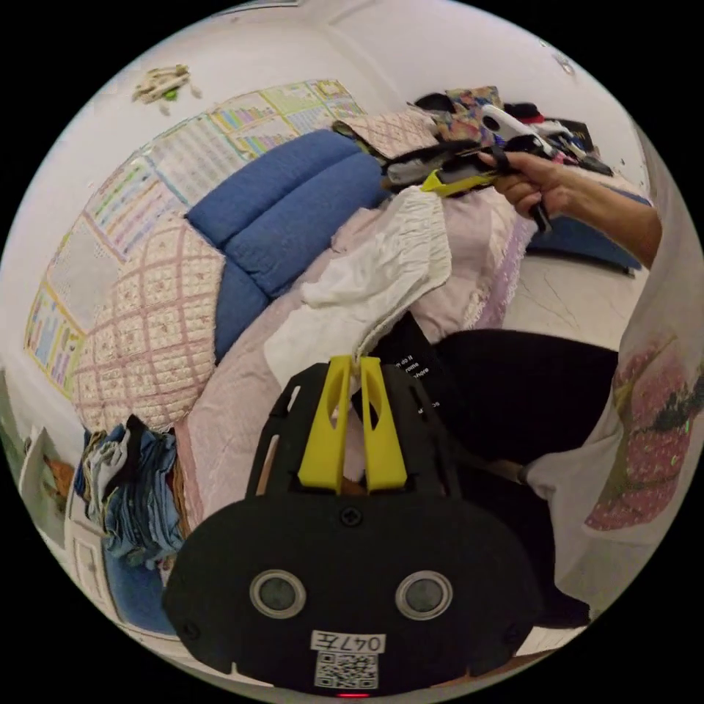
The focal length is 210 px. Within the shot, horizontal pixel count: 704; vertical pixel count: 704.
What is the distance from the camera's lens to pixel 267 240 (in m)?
1.00

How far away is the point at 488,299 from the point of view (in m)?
0.56

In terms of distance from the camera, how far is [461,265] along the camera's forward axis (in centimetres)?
58.1

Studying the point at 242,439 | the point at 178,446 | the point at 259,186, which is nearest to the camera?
the point at 242,439

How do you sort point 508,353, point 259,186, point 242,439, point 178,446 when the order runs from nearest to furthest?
point 508,353, point 242,439, point 178,446, point 259,186

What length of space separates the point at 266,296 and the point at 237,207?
61.2 cm

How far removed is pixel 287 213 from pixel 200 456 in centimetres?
136.3

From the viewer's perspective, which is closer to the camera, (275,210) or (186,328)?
(186,328)

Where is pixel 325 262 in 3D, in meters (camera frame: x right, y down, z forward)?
(-0.171, -0.555, 1.100)

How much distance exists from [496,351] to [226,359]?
1.16 metres

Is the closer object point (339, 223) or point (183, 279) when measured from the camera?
point (183, 279)

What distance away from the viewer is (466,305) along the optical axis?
504 mm

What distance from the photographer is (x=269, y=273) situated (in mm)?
1060

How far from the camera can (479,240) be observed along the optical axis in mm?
618

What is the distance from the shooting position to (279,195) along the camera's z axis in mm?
1021

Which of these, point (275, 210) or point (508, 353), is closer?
point (508, 353)

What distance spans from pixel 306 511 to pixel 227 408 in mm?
902

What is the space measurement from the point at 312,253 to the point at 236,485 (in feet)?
3.99

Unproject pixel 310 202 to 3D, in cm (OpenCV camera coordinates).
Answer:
(-28.6, -99.2, 106.4)

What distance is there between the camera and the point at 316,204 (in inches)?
42.40

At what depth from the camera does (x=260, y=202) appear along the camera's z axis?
971 millimetres

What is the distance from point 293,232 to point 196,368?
94.0 centimetres

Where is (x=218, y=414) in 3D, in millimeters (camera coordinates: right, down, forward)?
(-606, 241, 770)
